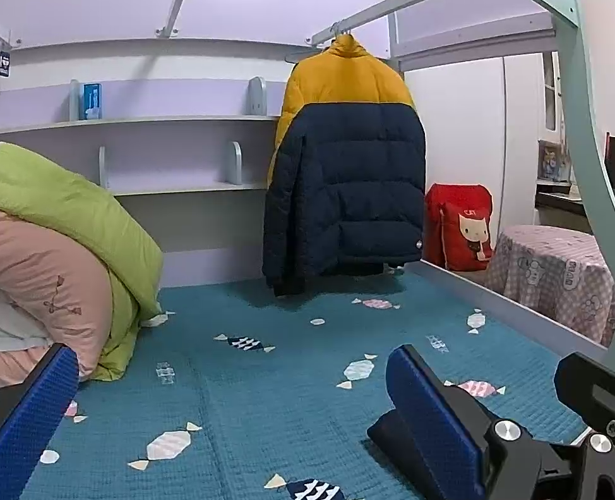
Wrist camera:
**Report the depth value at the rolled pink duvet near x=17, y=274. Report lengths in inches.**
Estimated at 24.9in.

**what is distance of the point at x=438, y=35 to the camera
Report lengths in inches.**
Close to 44.8in.

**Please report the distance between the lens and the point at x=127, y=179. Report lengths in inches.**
It's about 45.1in away.

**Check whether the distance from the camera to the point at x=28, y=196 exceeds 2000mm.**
no

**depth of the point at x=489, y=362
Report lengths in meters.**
0.928m from the camera.

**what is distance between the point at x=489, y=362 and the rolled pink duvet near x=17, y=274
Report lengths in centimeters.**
114.0cm

